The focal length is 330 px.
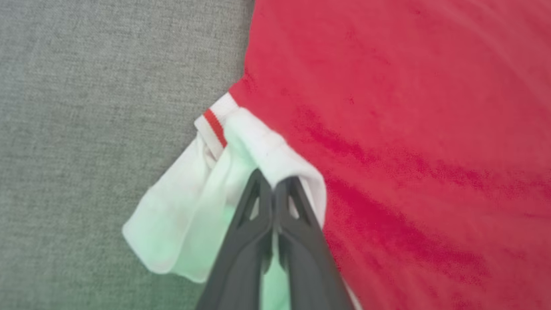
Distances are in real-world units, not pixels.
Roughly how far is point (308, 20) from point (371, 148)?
7.4 centimetres

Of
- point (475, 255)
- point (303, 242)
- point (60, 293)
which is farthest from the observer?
point (475, 255)

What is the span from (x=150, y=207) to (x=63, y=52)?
81 mm

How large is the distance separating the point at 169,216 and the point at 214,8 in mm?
107

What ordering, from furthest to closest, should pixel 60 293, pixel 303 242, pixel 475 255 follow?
pixel 475 255, pixel 60 293, pixel 303 242

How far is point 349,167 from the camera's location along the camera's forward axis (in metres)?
0.140

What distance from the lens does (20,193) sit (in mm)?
118

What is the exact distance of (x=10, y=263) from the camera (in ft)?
0.367

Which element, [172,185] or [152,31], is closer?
[172,185]

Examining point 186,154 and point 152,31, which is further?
point 152,31

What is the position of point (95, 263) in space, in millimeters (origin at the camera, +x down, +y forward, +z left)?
(39, 118, 65)

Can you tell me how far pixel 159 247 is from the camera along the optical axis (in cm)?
11.8

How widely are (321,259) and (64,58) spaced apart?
0.137 meters

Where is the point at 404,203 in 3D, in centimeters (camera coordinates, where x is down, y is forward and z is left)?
(2.1, 14.1, -5.6)

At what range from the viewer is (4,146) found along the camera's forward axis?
0.400ft

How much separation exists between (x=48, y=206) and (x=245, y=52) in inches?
3.98

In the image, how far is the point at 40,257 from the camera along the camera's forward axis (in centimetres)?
11.4

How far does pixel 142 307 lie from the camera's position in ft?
0.385

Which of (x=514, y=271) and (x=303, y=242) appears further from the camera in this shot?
(x=514, y=271)

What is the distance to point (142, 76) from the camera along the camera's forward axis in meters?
0.142

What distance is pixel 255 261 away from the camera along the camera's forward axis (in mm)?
71

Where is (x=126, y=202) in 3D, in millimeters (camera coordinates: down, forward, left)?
(18, 125, 57)
